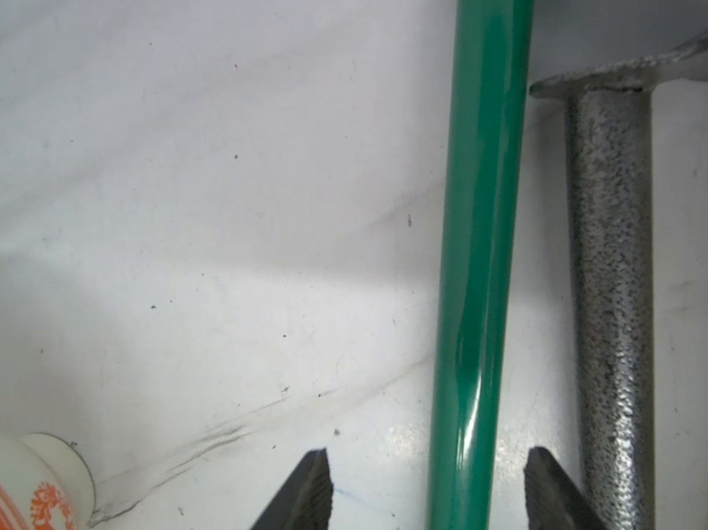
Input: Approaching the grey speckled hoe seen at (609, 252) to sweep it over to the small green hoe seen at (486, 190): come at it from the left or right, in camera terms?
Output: right
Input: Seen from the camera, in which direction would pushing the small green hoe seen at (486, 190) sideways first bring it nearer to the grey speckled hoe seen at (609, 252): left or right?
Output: right
